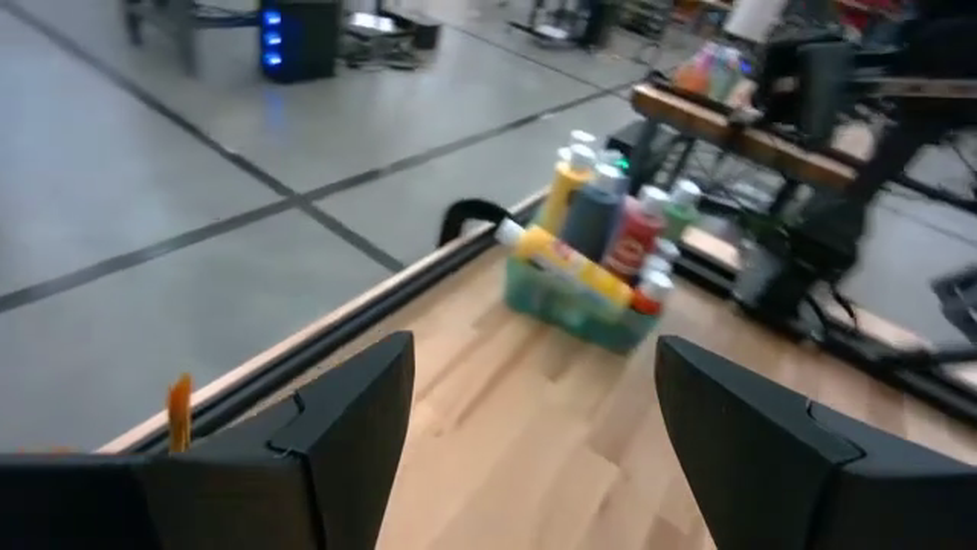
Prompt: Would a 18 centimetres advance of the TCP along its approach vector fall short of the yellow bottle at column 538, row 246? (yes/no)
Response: yes

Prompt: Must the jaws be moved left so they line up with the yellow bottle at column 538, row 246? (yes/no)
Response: no

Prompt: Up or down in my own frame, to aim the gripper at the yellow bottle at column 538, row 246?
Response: down

